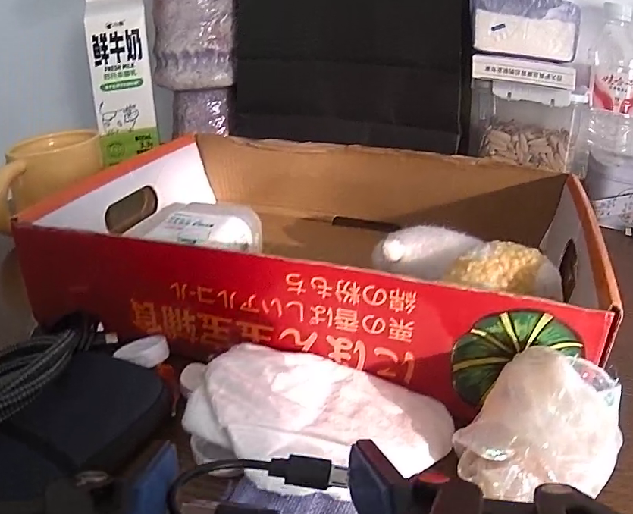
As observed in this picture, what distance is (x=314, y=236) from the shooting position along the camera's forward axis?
0.451 m

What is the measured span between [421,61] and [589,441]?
1.466 ft

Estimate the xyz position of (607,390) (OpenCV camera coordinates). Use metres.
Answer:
(0.112, 0.047, 0.191)

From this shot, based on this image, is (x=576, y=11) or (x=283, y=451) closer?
(x=283, y=451)

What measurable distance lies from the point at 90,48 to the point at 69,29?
0.938ft

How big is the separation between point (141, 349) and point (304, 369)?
9.2 cm

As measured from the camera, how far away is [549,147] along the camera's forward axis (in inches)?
20.41

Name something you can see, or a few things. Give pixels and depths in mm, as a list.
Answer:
- dark pouch (104, 410): 215 mm
- red cardboard box (316, 319): 256 mm

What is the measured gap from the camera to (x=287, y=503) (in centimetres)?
19.6

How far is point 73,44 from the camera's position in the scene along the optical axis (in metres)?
0.816

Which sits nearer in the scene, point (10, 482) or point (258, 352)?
point (10, 482)

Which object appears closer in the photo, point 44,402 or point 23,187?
point 44,402

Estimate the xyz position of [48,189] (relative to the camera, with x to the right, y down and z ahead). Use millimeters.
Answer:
(-238, -65, 463)

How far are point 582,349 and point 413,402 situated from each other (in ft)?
0.260

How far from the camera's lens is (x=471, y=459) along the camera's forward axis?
0.201m

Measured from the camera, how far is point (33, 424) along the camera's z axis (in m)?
0.199

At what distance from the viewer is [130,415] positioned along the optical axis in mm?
219

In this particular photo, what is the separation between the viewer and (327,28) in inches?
22.35
